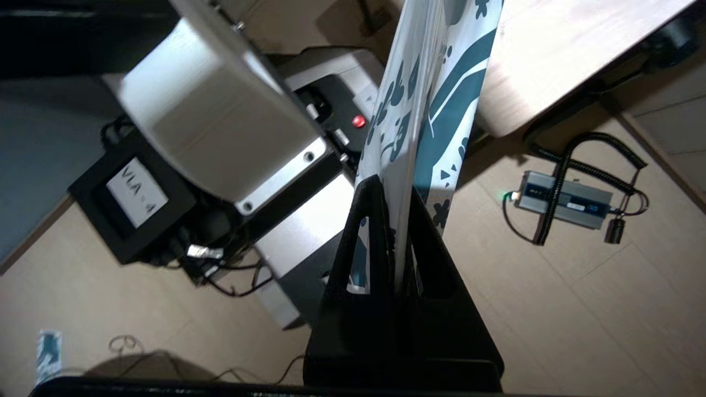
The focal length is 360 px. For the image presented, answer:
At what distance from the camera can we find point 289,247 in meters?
0.412

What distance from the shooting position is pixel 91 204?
1.372 feet

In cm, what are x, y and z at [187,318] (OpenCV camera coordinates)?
(-58.9, 41.7, 122.9)

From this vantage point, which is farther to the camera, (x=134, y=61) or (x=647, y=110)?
(x=647, y=110)

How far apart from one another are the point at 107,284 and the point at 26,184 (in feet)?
1.403

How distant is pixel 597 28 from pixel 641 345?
1.059 meters

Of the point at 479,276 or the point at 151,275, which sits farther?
the point at 151,275

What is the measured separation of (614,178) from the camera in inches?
37.59

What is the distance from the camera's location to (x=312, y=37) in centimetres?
110.2

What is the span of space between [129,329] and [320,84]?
114.0 cm

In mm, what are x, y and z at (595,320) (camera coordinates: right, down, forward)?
(669, 338, 982)

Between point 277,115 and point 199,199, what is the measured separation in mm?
174

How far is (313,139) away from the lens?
0.405 m

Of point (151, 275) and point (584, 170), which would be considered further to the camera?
point (151, 275)

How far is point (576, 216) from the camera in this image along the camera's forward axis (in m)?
0.960

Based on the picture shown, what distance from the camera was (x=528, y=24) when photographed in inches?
10.93

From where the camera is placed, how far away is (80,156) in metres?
1.091
